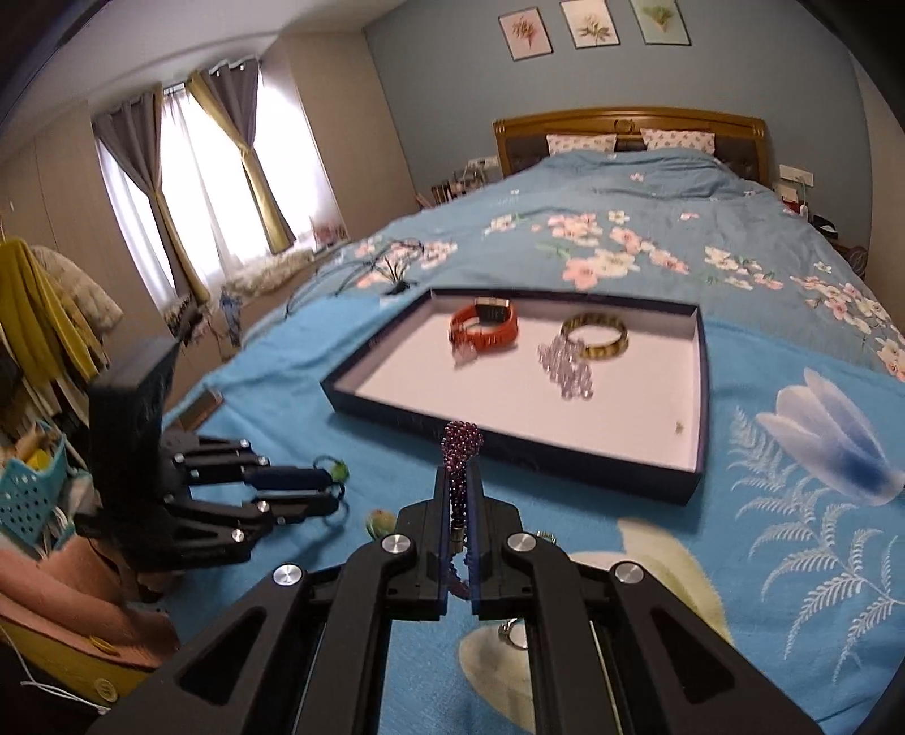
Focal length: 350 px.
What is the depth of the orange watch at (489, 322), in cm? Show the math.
True size ~ 7.0 cm
Edge pixels: (449, 340), (515, 312)
Size in the image = sqrt((515 - 449)**2 + (340 - 312)**2) = 72 px
Distance = focal length * true size / size in the image = 350 * 7.0 / 72 = 34.0 cm
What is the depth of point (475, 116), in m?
1.93
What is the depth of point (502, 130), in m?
1.87
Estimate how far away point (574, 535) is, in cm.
16.8
